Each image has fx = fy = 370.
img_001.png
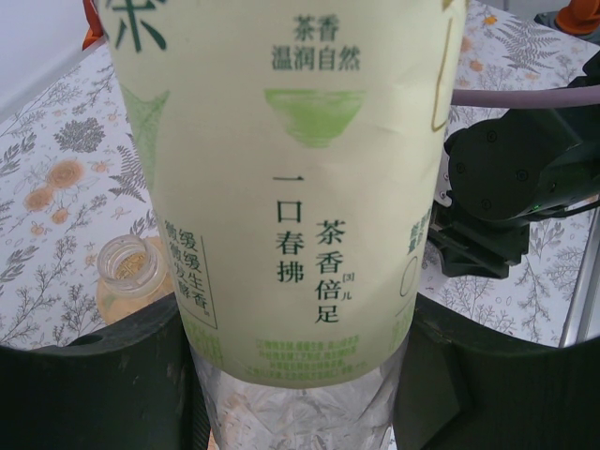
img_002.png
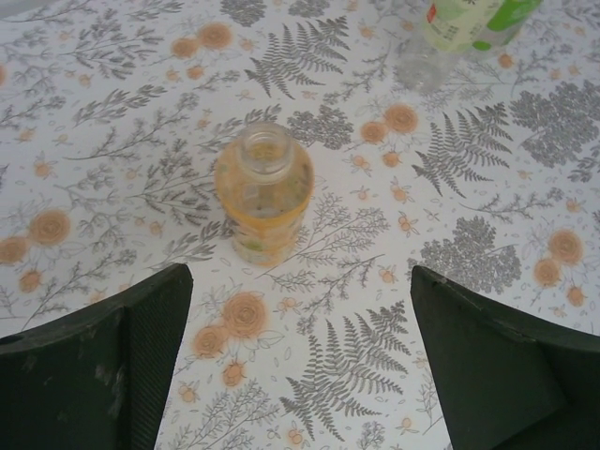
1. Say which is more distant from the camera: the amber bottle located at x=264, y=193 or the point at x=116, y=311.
the amber bottle located at x=264, y=193
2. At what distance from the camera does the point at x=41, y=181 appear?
approximately 15.3 inches
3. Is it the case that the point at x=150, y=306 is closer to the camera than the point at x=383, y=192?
yes
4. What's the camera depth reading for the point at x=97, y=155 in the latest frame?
approximately 15.8 inches
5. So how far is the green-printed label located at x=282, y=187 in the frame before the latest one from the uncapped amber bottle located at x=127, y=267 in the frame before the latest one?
approximately 6.1 inches
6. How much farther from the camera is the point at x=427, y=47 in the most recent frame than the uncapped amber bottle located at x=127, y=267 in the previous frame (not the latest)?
8.4 inches
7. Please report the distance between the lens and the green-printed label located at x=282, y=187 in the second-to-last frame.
approximately 2.2 inches
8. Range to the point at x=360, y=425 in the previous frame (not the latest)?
approximately 3.7 inches
